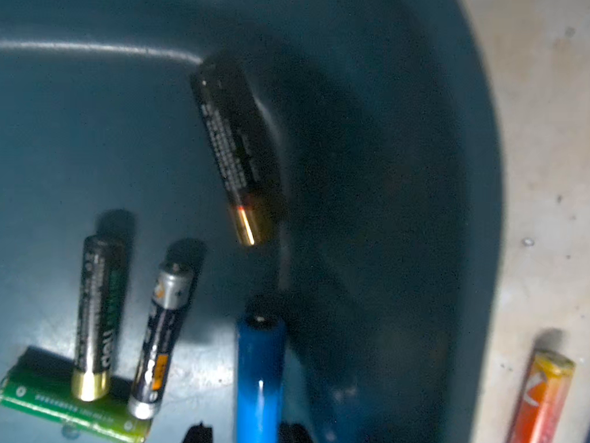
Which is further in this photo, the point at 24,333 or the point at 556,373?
the point at 556,373

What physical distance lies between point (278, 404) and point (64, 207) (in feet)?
0.261

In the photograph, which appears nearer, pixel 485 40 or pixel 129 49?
pixel 129 49

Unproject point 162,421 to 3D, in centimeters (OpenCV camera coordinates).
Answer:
(-4.2, 6.0, 11.7)

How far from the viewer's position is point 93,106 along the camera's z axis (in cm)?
9.2

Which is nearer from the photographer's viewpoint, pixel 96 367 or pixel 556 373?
pixel 96 367

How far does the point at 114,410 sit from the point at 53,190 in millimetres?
61

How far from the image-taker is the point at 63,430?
0.109 meters

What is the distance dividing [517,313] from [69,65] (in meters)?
0.150

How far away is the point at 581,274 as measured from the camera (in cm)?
14.1

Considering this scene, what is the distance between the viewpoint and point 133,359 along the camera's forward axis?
110 mm

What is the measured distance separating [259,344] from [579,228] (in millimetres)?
104

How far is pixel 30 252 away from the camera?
9.6 cm

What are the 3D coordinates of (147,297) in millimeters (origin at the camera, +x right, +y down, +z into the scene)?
(-43, 21, 107)

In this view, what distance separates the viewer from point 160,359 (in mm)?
104

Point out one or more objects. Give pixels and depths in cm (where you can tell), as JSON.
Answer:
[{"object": "glossy blue battery", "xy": [257, 397], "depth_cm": 10.9}, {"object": "teal storage box", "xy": [413, 158]}]

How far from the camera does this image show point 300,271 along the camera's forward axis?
112mm

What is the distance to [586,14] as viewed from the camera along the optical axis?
122 millimetres
